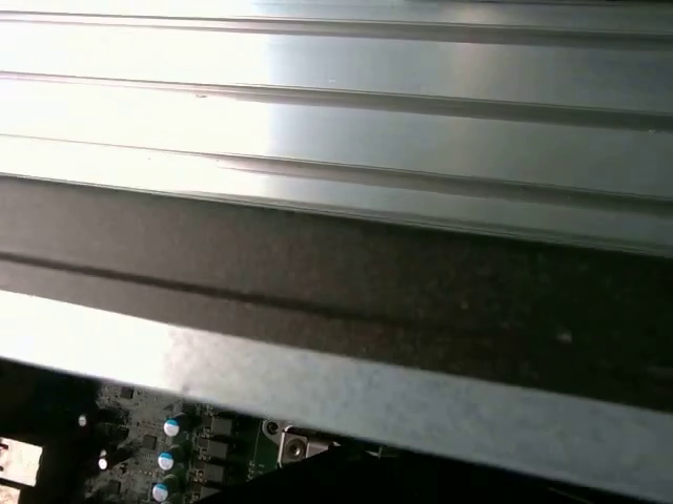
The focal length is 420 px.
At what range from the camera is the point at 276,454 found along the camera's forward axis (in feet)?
0.599

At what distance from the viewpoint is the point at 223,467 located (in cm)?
18.1

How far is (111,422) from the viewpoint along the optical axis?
19.9cm

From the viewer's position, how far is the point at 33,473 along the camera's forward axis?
17.3 cm

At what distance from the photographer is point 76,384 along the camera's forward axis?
0.203 m

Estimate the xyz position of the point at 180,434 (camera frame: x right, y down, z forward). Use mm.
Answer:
(-71, 80, 190)

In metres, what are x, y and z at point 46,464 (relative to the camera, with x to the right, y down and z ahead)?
(-0.123, 0.088, 0.176)

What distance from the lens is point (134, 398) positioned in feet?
0.648

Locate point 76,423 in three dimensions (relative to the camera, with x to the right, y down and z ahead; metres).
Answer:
(-0.122, 0.077, 0.194)

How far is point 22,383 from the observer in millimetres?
186

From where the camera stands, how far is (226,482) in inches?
7.22

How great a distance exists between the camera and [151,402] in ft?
0.641
